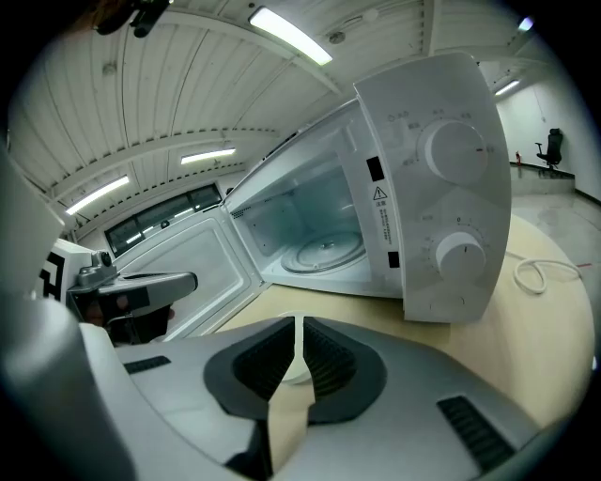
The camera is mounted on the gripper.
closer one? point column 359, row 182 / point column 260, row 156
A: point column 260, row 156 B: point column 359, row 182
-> B: point column 359, row 182
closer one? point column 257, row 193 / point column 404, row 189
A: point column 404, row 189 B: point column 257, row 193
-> A: point column 404, row 189
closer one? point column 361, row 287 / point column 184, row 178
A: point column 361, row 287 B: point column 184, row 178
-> A: point column 361, row 287
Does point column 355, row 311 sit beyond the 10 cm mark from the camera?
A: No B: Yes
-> B: Yes
